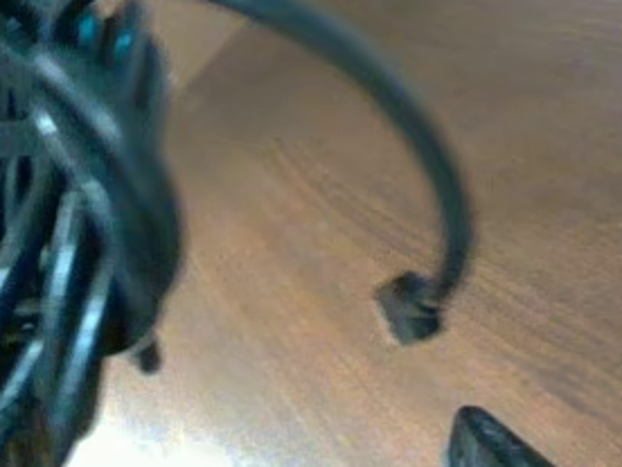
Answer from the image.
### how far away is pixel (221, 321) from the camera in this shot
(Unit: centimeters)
52.4

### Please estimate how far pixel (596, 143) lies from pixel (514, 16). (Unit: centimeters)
16.6

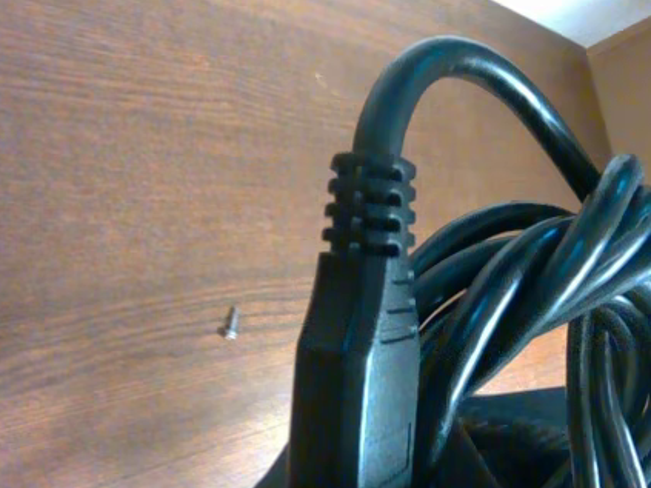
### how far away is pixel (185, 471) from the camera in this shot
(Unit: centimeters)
33.1

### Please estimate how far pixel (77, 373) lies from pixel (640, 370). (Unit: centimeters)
29.7

